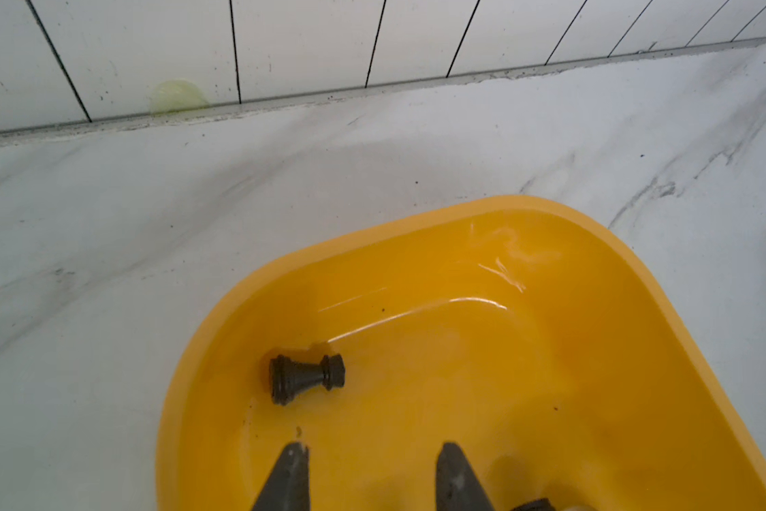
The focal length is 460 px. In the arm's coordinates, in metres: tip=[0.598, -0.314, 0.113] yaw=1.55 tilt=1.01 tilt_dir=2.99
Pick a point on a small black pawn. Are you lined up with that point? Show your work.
Small black pawn: pixel (296, 377)
Going straight down, the gripper lands at: (315, 475)
Error right in the picture ≈ -0.011 m
Error up in the picture ≈ 0.029 m
Picture right, in the arm's axes = (cos(yaw), sin(yaw)) = (cos(1.55), sin(1.55)) = (0.021, 1.000)
Picture up, in the arm's axes = (-sin(yaw), cos(yaw)) = (-1.000, 0.021)
Move = error right × picture right + error up × picture up = -0.011 × (0.021, 1.000) + 0.029 × (-1.000, 0.021) = (-0.029, -0.010) m
Goal = tip + move = (0.598, -0.314) + (-0.029, -0.010) = (0.569, -0.324) m
Length of the move = √((-0.029)² + (-0.010)²) = 0.031 m
Lined up (within 0.02 m)? 0.031 ≥ 0.02, so no
